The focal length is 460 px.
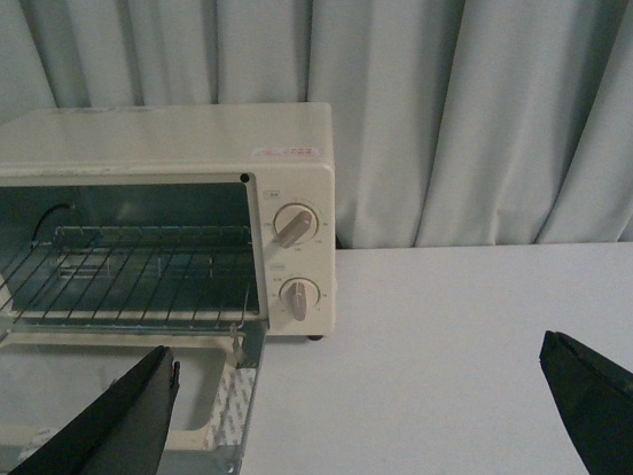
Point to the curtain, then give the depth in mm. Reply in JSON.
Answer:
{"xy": [486, 93], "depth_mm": 512}

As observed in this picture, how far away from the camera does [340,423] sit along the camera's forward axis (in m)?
0.39

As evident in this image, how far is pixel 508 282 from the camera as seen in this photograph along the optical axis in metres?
0.57

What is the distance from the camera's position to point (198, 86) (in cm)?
52.2

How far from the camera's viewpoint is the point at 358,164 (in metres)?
0.56

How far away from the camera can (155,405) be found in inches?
3.44

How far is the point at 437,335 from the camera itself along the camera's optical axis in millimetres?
490

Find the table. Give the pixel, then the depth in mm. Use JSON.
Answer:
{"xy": [440, 368], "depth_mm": 449}

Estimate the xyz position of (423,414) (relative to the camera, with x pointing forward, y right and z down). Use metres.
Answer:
(0.402, 0.095, 0.157)

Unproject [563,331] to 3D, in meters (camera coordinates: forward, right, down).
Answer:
(0.496, 0.267, 0.101)

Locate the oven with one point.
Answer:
[140, 139]

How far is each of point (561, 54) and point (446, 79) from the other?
121 mm

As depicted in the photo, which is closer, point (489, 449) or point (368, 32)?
point (489, 449)

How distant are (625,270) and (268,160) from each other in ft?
1.64

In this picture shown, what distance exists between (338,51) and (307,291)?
26.3 centimetres

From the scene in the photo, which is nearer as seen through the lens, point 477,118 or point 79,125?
point 79,125

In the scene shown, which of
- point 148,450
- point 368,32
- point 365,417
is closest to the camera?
point 148,450

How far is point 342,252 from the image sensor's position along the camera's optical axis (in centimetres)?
63.4

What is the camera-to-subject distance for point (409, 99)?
0.53m

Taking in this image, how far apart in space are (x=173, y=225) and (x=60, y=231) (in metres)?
0.13
